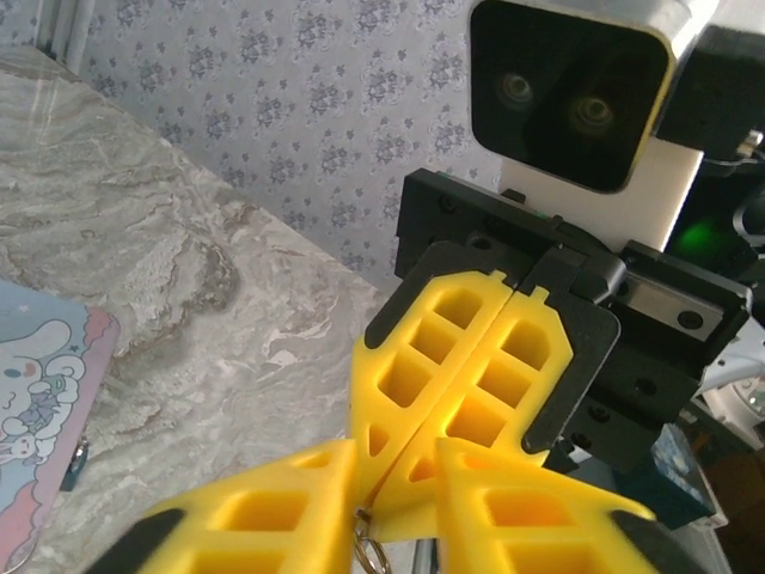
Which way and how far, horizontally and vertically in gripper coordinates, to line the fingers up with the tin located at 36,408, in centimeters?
left by 20.5, down by 11.1
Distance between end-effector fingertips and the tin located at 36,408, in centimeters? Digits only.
27.1
